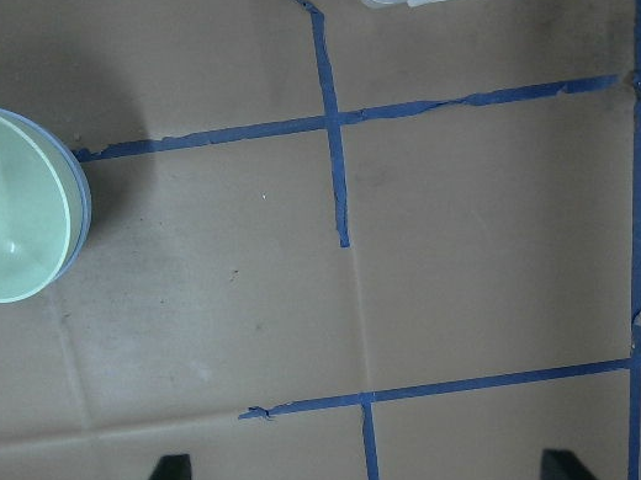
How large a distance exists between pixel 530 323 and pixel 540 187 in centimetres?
11.5

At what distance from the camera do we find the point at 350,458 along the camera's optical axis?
1.660ft

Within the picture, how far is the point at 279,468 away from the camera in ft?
1.665

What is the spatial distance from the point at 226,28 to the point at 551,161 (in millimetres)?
269

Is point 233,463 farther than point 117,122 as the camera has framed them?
Yes

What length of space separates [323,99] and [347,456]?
1.017 ft

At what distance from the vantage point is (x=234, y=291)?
1.539 feet

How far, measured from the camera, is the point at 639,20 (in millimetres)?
426

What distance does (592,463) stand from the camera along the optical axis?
1.675 feet

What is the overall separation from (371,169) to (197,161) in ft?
0.444

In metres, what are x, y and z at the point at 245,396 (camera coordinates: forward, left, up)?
(0.491, 0.065, -0.136)

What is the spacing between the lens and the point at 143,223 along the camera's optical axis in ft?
1.496

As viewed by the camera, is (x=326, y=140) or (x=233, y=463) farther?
(x=233, y=463)

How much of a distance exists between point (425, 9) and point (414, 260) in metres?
0.191

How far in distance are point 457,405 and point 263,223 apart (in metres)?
0.233

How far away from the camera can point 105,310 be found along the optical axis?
47.3 cm

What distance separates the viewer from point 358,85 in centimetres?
43.4

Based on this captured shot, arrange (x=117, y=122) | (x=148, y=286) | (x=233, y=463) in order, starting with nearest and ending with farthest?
(x=117, y=122), (x=148, y=286), (x=233, y=463)

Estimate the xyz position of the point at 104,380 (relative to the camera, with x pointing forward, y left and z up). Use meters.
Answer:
(0.487, 0.185, -0.121)

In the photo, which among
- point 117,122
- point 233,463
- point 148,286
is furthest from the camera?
point 233,463

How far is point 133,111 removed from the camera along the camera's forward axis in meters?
0.436

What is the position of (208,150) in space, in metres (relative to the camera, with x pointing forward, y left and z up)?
(0.443, 0.086, 0.069)

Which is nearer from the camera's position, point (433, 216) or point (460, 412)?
point (433, 216)
